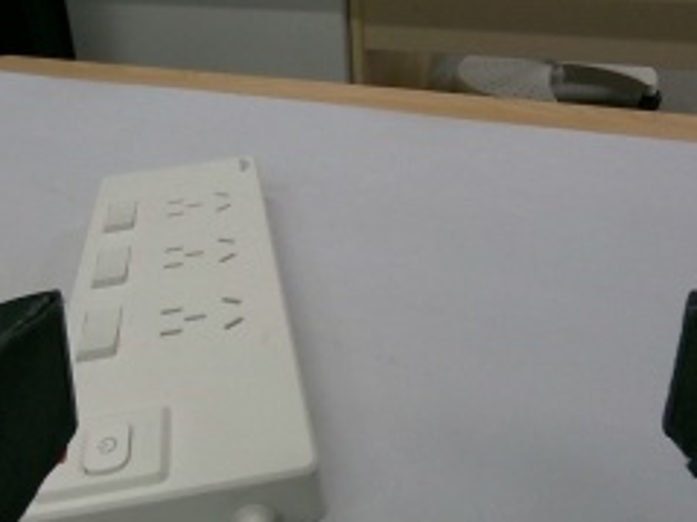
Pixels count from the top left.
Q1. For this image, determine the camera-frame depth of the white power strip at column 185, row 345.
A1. about 22.3 centimeters

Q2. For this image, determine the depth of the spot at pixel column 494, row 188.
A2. about 35.6 centimeters

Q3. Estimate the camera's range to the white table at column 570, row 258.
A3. about 29.7 centimeters

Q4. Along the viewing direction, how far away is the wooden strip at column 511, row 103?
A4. about 50.5 centimeters

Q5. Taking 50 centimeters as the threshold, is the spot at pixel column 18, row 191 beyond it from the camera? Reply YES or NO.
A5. NO

